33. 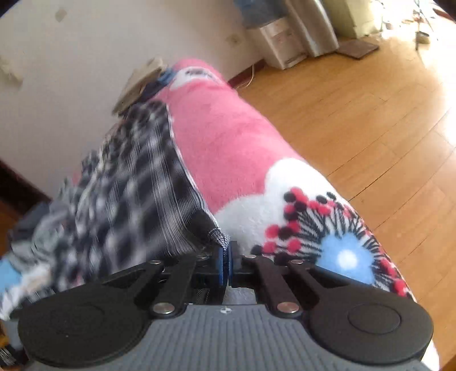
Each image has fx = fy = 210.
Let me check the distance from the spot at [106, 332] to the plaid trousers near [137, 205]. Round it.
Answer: It comes to 23 centimeters.
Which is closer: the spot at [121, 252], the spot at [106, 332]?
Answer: That would be the spot at [106, 332].
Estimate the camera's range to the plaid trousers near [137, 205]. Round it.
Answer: I'd say 26 centimeters.
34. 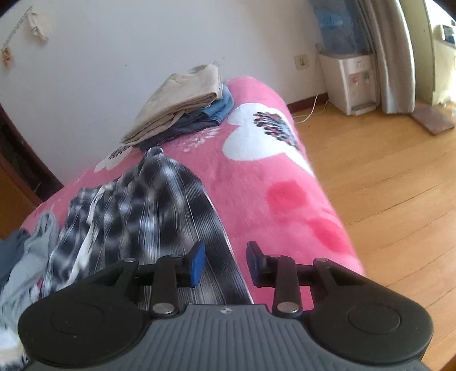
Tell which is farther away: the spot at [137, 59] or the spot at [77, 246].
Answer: Looks like the spot at [137, 59].
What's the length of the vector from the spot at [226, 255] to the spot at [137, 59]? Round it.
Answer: Straight line: 126 centimeters.
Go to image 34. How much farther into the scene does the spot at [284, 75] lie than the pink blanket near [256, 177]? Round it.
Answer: Close to 81 centimeters.
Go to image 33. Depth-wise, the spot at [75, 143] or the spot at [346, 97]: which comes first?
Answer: Pretty sure it's the spot at [346, 97].
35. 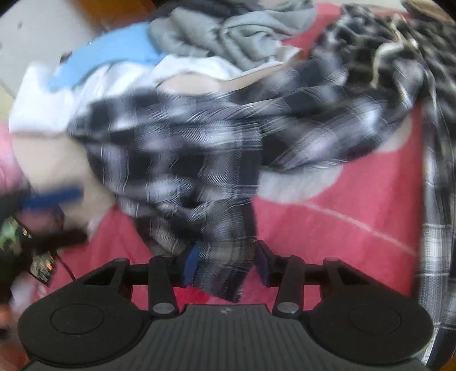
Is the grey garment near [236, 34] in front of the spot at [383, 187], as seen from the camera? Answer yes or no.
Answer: no
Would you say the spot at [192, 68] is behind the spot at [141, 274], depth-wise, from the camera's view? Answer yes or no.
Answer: yes
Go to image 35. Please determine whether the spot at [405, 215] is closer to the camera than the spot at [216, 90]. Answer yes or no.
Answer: yes
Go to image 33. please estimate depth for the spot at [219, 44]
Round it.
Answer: The spot at [219, 44] sits about 120 centimeters away.
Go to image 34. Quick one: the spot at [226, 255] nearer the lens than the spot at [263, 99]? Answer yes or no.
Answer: yes
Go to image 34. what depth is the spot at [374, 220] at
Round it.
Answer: It's roughly 60 centimeters from the lens.
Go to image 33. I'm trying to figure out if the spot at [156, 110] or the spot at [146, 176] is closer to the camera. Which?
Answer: The spot at [146, 176] is closer.
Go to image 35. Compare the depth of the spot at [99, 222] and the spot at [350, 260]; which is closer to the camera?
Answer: That's the spot at [350, 260].
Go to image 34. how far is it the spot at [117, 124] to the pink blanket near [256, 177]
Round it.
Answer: Roughly 133 centimeters in a straight line.
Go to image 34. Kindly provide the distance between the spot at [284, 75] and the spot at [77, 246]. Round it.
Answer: About 125 centimeters, straight-line.
